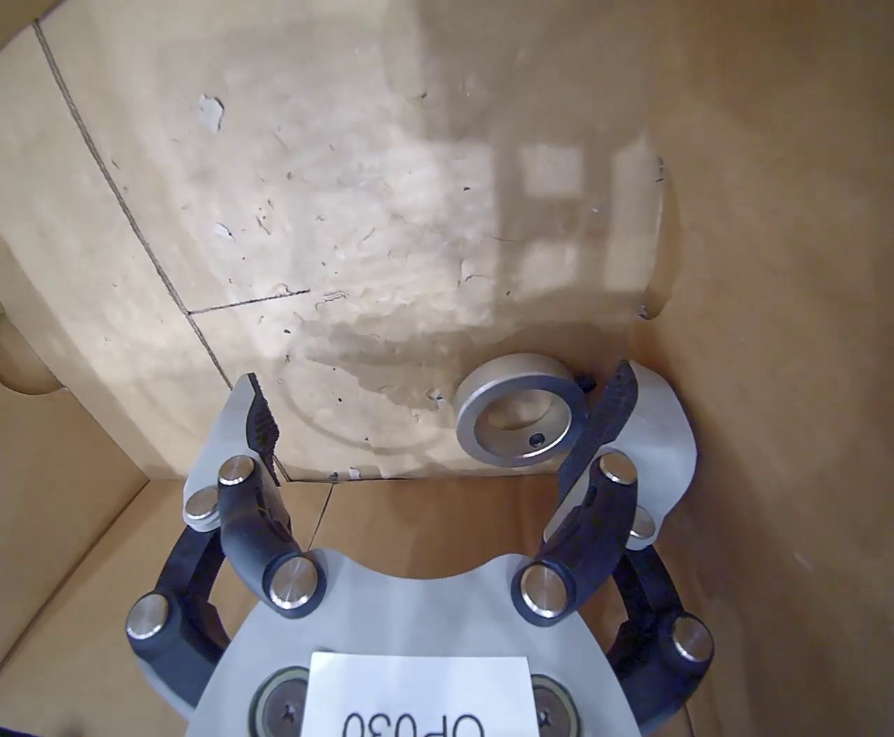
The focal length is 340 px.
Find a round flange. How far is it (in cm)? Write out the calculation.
Position in the image: (501, 377)
Edge pixels: (457, 417), (586, 401)
Apparent span = sqrt((586 - 457)^2 + (417 - 401)^2) = 130 px
True span: about 5.6 cm
Distance from the camera = focal length * true span / apparent span = 340 * 5.6 / 130 = 14.6 cm
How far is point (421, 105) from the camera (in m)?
0.10
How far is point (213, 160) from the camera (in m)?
0.11
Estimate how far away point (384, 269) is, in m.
0.13
